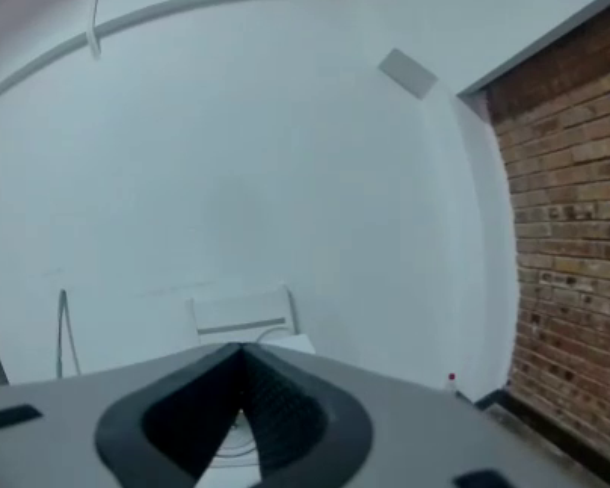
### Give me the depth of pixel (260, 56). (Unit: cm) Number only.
72.9

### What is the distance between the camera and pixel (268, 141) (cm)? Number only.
75.7

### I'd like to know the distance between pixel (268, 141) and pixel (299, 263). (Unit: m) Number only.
0.449

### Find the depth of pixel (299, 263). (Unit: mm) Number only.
807

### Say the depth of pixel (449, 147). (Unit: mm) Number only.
855

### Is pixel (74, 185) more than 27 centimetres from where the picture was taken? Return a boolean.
True

